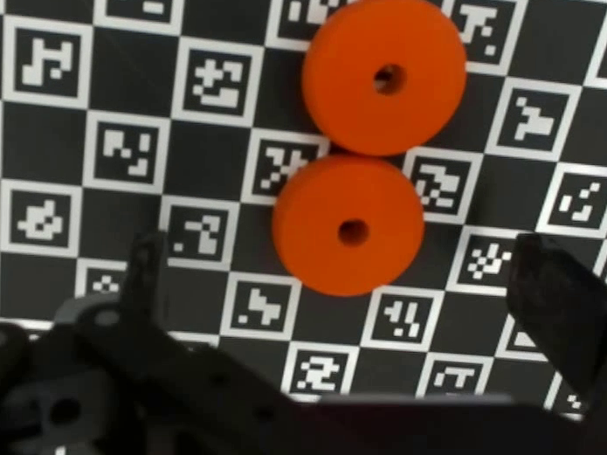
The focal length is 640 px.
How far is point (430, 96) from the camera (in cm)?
14.6
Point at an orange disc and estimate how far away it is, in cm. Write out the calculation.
Pixel: (386, 56)
Opposite edges: (302, 74), (465, 74)
Span in the image = 465 - 302 = 163 px
True span ≈ 3.7 cm
Distance = focal length * true span / span in the image = 640 * 3.7 / 163 = 14.5 cm
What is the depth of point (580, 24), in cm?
15.3
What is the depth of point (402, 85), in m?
0.146
